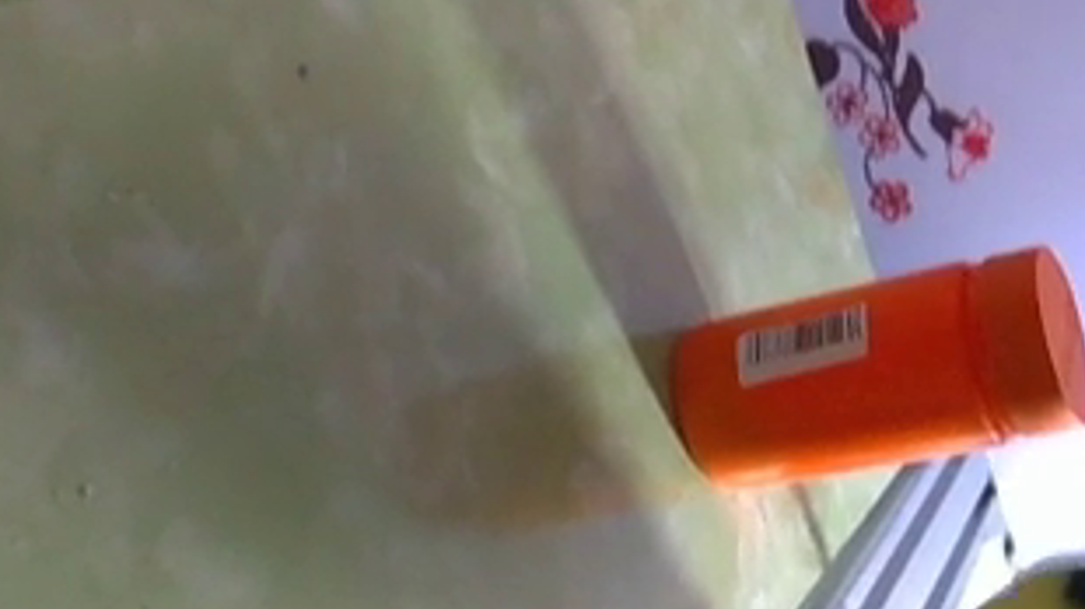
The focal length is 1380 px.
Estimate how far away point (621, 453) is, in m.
0.376
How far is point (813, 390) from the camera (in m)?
0.384
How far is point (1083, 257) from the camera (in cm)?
63.1
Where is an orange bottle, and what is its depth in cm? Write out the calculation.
Pixel: (883, 362)
Opposite edges: (852, 288), (892, 466)
Apparent size = √((892 − 852)² + (466 − 288)²) = 182 px
True size ≈ 5.0 cm
Depth = focal length × true size ÷ apparent size = 1380 × 5.0 ÷ 182 = 37.9 cm
